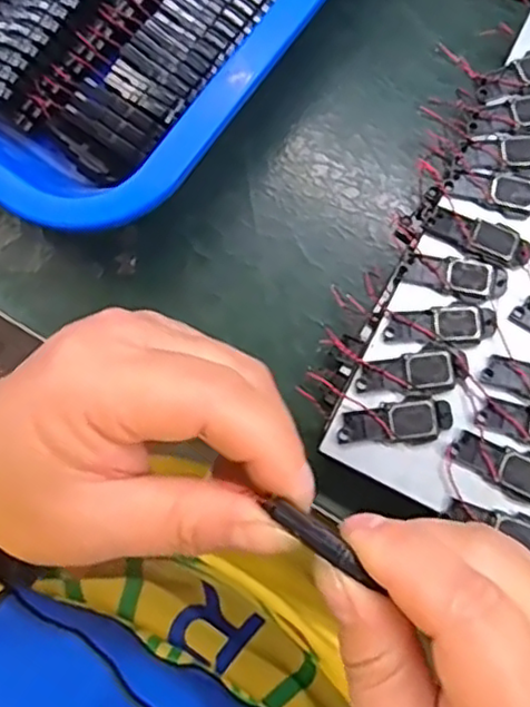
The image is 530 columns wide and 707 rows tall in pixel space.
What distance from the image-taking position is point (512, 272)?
0.814ft

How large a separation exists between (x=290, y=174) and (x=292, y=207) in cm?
1.5

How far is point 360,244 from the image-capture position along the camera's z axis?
28.3cm

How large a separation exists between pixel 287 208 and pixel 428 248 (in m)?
0.065

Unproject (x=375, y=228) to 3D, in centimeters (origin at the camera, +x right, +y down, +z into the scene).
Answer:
(4.6, -5.2, 28.3)

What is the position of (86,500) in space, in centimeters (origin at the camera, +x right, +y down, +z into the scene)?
(-4.6, 3.7, 19.2)

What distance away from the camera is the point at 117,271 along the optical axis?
11.39 inches

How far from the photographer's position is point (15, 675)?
0.734 ft

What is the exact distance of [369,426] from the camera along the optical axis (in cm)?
24.6

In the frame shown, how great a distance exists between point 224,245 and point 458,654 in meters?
0.177

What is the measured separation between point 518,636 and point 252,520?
7.0 centimetres

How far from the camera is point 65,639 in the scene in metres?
0.238

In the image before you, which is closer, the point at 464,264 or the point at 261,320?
the point at 464,264

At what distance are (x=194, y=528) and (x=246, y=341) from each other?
105 mm

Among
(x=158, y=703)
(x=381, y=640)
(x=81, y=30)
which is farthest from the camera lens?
(x=81, y=30)

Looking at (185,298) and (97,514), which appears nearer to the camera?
(97,514)

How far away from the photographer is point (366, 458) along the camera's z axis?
24.9 cm

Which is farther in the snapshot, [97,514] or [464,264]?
[464,264]

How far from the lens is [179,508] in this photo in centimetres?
19.3

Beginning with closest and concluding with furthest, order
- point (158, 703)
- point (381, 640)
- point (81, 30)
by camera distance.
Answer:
point (381, 640), point (158, 703), point (81, 30)

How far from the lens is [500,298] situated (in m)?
0.248

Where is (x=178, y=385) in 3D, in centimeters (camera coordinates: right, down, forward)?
(-2.1, 0.7, 18.0)

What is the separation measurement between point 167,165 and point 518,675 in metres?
0.187
